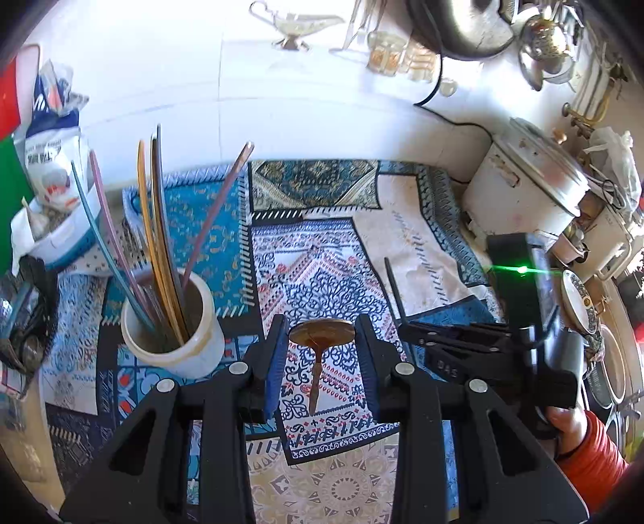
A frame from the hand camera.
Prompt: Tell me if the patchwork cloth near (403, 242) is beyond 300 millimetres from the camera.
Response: Yes

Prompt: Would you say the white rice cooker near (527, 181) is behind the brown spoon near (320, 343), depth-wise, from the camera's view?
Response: Yes

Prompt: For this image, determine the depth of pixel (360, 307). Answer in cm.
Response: Somewhere near 32.2 centimetres.

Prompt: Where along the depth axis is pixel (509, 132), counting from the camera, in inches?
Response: 13.3 inches, roughly.

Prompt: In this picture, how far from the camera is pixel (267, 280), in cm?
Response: Roughly 32.3 centimetres from the viewpoint.

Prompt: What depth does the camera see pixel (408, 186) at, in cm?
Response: 48.4 centimetres from the camera.

